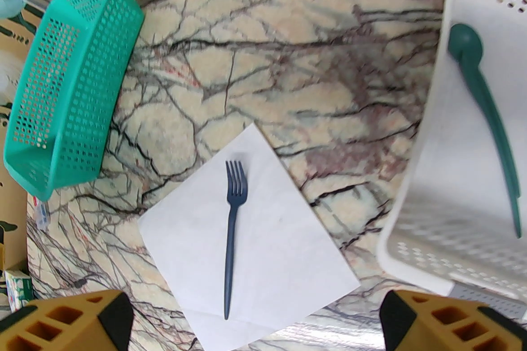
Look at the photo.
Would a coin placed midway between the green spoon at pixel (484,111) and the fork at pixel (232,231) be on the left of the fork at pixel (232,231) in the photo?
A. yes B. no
B.
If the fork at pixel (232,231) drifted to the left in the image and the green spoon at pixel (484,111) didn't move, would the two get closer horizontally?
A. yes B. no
B.
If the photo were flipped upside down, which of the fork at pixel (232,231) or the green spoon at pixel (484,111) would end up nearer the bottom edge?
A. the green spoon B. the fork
A.
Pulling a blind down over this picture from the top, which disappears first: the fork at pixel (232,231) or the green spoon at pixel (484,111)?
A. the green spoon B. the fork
A.
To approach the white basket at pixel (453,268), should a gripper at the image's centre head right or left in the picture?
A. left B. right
B.
